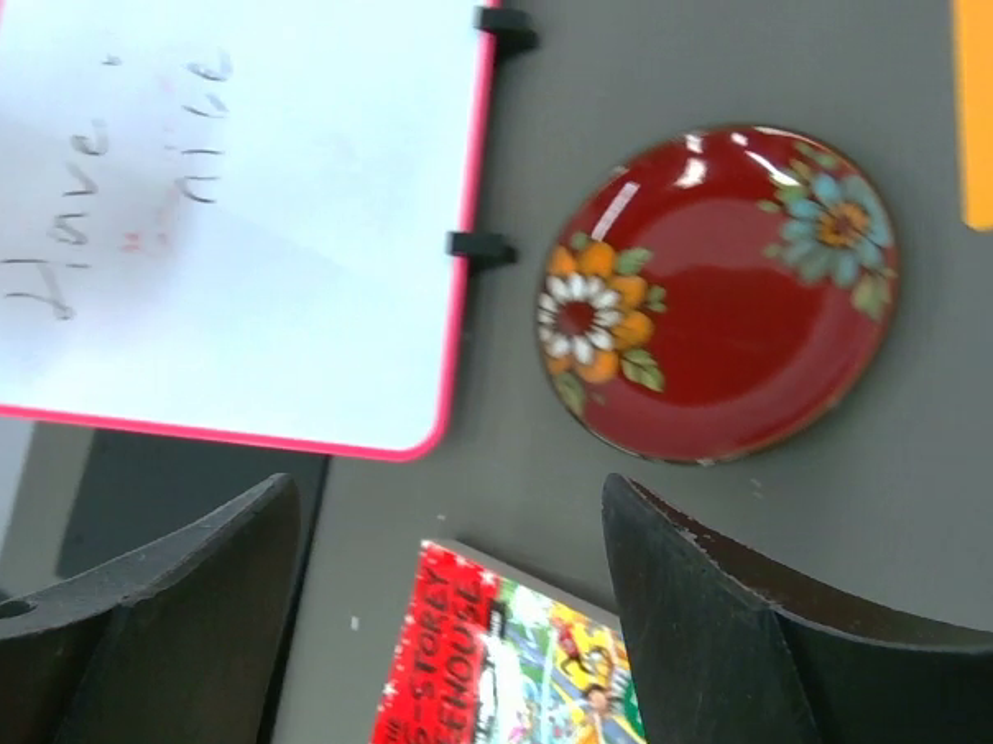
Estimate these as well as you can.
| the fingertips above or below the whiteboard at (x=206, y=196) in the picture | below |
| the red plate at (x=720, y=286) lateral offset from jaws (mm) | 120 right |
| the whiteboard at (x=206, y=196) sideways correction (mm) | 143 left |
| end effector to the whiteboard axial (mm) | 241 |
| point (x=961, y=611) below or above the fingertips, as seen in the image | below |
